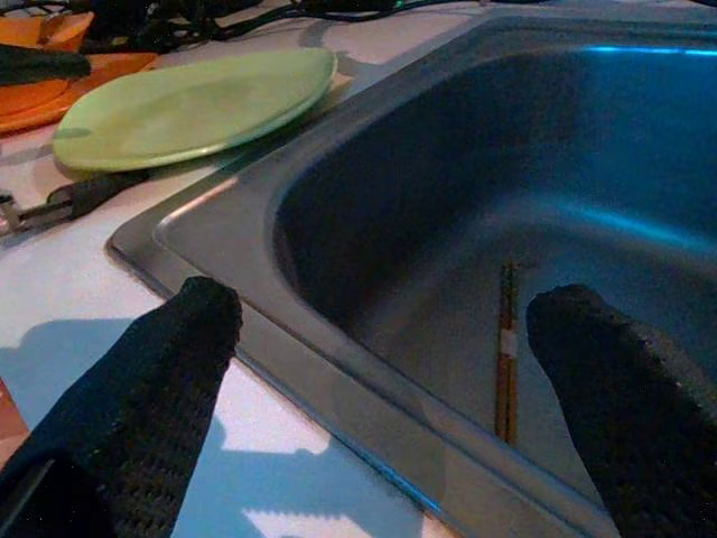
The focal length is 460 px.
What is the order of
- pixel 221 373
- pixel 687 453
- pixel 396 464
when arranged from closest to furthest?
pixel 687 453, pixel 221 373, pixel 396 464

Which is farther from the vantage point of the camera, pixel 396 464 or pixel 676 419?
pixel 396 464

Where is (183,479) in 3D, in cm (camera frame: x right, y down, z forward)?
(-2.9, 3.6, 7.3)

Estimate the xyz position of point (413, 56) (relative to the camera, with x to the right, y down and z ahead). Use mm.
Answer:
(52, -194, 423)

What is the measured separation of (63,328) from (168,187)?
0.383ft

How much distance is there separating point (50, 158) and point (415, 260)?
1.050 ft

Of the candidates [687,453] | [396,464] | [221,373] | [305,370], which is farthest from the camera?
[305,370]

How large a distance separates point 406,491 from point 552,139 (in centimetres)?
39.1

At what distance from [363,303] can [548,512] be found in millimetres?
277

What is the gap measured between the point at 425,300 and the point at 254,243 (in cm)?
22.0

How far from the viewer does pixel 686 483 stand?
61 mm

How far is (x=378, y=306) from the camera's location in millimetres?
402

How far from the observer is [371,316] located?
1.304 ft

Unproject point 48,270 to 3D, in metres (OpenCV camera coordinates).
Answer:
(-0.175, 0.005, 0.251)

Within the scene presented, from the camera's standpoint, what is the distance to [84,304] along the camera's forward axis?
0.22 meters

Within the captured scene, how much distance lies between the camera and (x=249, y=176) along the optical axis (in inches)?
11.57

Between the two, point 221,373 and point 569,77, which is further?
point 569,77

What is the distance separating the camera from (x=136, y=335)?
74 millimetres

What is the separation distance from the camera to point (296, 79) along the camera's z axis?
1.298ft

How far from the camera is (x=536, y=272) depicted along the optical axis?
431mm

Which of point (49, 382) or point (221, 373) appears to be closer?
point (221, 373)

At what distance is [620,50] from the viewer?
1.221ft

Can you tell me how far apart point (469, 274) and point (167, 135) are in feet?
0.97
